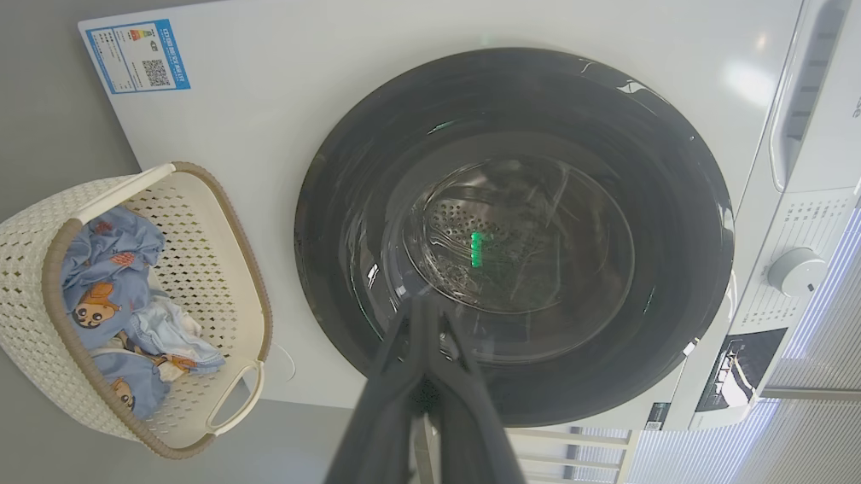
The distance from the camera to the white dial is 0.430 m.
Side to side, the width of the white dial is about 0.053 m.
